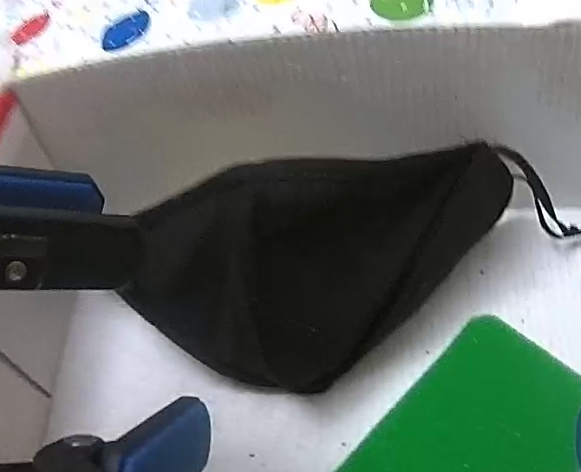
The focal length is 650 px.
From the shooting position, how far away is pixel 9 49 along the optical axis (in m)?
0.472

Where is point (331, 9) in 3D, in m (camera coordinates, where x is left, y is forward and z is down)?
(-0.024, 0.409, -0.149)

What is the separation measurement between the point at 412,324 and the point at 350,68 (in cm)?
10.8

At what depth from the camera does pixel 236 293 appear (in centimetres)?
22.6

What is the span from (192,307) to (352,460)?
0.080 m

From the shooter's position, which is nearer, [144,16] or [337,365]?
[337,365]

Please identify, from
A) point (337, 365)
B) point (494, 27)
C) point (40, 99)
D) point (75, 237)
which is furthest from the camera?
point (40, 99)

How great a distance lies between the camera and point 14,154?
0.848 feet

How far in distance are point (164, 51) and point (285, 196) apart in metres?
0.081

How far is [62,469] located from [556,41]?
0.207 m

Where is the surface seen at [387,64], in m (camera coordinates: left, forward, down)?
(-0.035, 0.233, -0.064)

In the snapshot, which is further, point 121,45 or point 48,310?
point 121,45

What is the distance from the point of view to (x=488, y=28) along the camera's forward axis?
0.702 feet

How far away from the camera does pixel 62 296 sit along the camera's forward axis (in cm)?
29.5

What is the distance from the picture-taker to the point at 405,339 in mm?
262

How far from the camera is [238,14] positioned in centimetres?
42.6

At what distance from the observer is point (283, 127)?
10.35 inches

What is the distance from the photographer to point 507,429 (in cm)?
20.3

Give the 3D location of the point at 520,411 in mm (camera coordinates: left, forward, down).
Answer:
(-77, 205, 60)

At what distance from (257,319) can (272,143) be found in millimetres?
80

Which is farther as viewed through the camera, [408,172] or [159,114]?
[159,114]

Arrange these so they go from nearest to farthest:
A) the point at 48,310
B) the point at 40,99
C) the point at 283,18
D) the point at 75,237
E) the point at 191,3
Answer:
the point at 75,237
the point at 40,99
the point at 48,310
the point at 283,18
the point at 191,3

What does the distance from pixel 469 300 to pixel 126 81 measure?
0.169m
